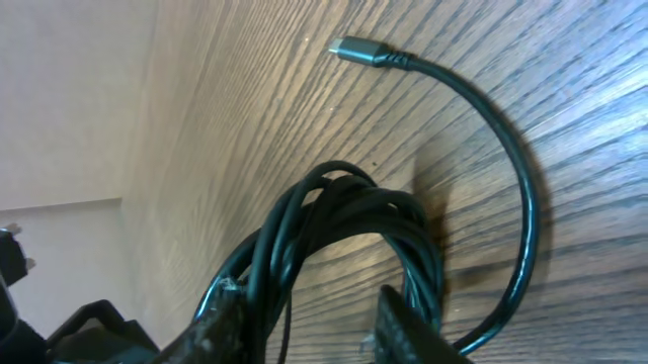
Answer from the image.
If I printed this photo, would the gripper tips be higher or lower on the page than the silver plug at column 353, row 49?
lower
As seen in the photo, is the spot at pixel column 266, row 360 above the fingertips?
no
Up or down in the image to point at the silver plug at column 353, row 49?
up
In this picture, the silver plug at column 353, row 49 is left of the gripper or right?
right
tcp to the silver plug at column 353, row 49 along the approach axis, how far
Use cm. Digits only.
9.0
